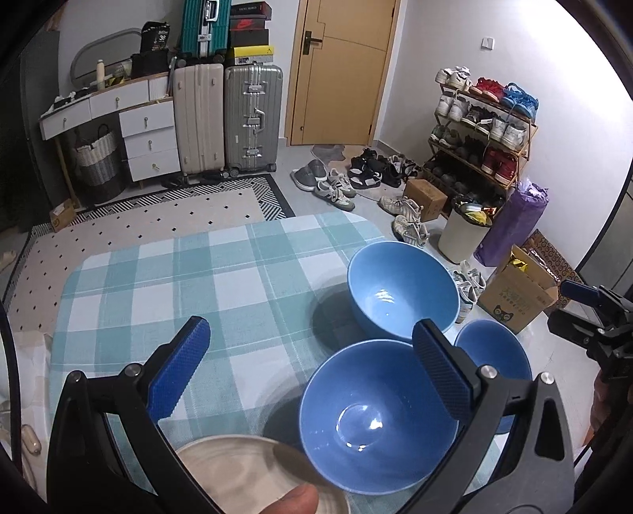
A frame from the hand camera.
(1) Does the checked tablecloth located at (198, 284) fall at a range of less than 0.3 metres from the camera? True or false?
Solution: false
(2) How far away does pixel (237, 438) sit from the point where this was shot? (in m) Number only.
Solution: 0.227
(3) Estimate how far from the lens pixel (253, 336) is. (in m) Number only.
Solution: 0.397
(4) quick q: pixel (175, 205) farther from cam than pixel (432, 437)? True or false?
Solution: true
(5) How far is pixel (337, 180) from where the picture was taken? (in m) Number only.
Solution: 1.944
